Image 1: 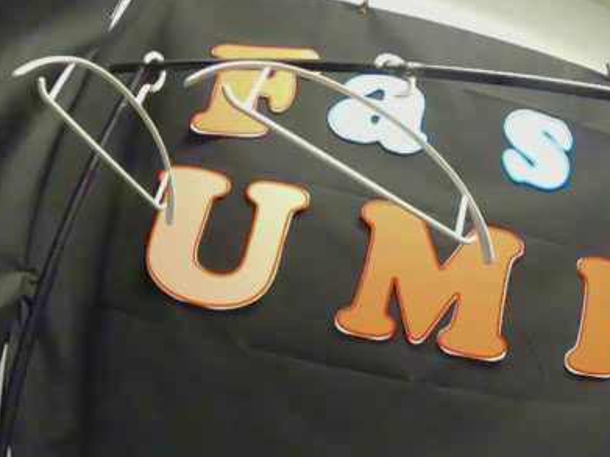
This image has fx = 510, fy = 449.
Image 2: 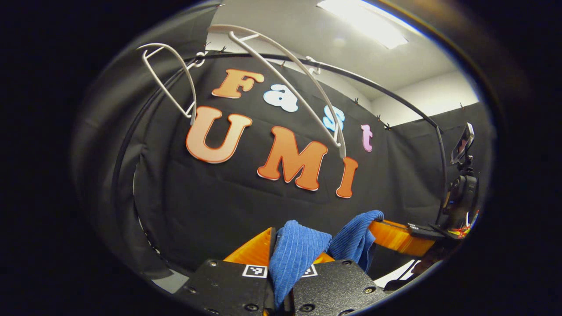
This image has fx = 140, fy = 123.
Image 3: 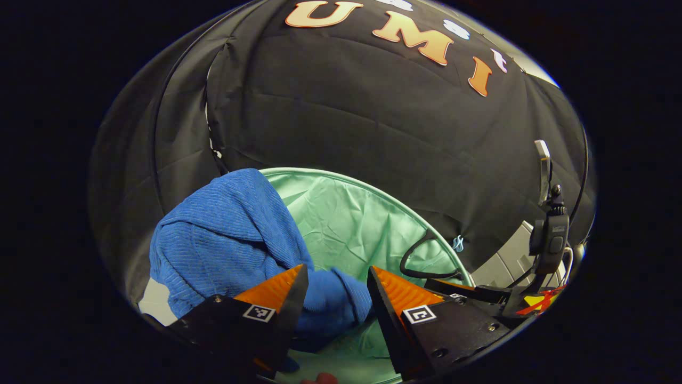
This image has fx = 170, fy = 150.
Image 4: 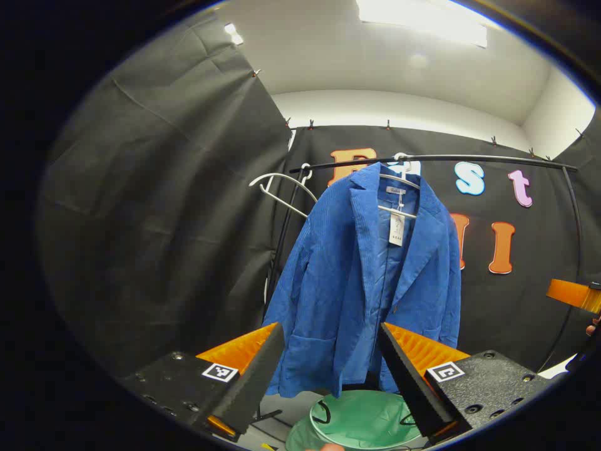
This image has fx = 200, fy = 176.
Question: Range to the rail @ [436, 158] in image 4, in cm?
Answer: Looks like 40.4 cm.

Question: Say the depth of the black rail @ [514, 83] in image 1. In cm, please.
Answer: Depth: 51.8 cm.

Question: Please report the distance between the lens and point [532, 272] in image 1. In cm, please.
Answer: Roughly 99.0 cm.

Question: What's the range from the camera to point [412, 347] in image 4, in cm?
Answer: 8.7 cm from the camera.

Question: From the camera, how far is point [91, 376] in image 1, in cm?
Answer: 92.9 cm from the camera.

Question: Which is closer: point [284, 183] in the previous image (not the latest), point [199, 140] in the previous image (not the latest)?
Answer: Should be point [284, 183] in the previous image (not the latest).

